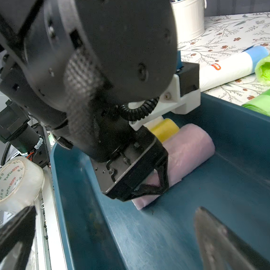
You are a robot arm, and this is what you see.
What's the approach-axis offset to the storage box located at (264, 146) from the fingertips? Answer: 9.0 cm
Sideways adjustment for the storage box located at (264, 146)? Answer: Right by 16.7 cm
